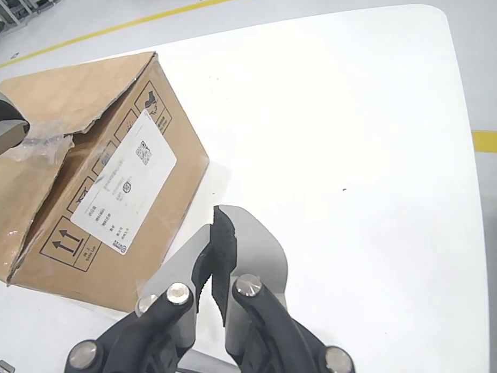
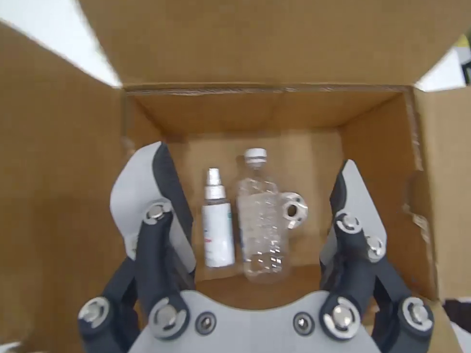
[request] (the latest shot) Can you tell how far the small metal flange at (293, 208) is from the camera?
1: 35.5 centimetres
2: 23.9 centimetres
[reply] 1
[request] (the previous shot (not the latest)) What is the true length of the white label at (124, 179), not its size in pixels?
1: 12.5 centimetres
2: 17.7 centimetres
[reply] 1
